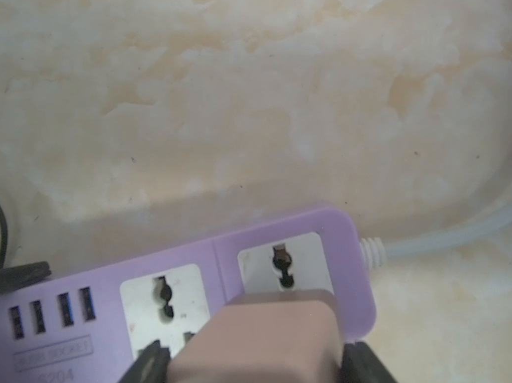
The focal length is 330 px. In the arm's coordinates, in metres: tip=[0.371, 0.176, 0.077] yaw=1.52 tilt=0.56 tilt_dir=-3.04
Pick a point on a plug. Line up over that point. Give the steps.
Plug: pixel (264, 329)
Going straight down, the gripper lands at: (258, 336)
Error right in the picture: about 0.002 m
Error up in the picture: about 0.005 m
Picture right, in the arm's axes = (cos(yaw), sin(yaw)) = (cos(1.52), sin(1.52)) = (0.051, 0.999)
Picture up, in the arm's axes = (-sin(yaw), cos(yaw)) = (-0.999, 0.051)
Move = error right * picture right + error up * picture up = 0.002 * (0.051, 0.999) + 0.005 * (-0.999, 0.051) = (-0.005, 0.002) m
Target = tip + move = (0.371, 0.176) + (-0.005, 0.002) = (0.366, 0.178) m
Distance to move = sqrt((-0.005)^2 + 0.002^2) = 0.005 m
Already lined up (within 0.02 m)? 0.005 < 0.02, so yes
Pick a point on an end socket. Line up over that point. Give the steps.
End socket: pixel (282, 262)
Going straight down, the gripper lands at: (258, 336)
Error right in the picture: about 0.006 m
Error up in the picture: about 0.013 m
Picture right, in the arm's axes = (cos(yaw), sin(yaw)) = (cos(1.52), sin(1.52)) = (0.051, 0.999)
Picture up, in the arm's axes = (-sin(yaw), cos(yaw)) = (-0.999, 0.051)
Move = error right * picture right + error up * picture up = 0.006 * (0.051, 0.999) + 0.013 * (-0.999, 0.051) = (-0.013, 0.007) m
Target = tip + move = (0.371, 0.176) + (-0.013, 0.007) = (0.358, 0.183) m
Distance to move = sqrt((-0.013)^2 + 0.007^2) = 0.015 m
Already lined up (within 0.02 m)? 0.015 < 0.02, so yes
